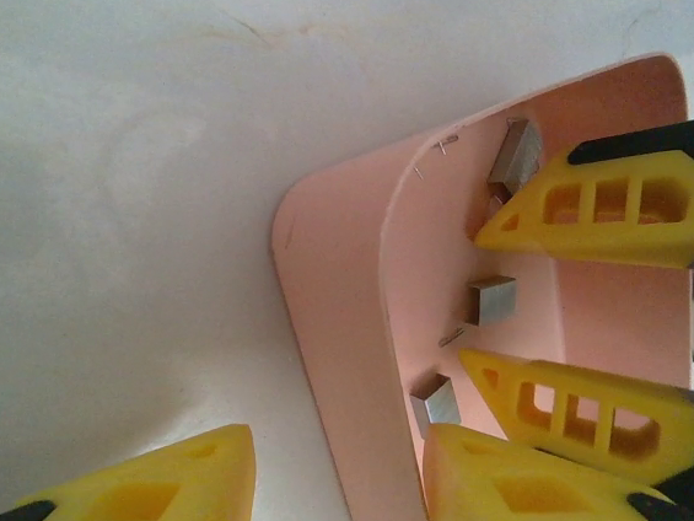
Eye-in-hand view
camera-to-pixel (575,354) distance: 19.7 cm
Distance (pixel (380,297), pixel (118,36)): 6.6 cm
pixel (380,297) z-depth: 7.2 cm
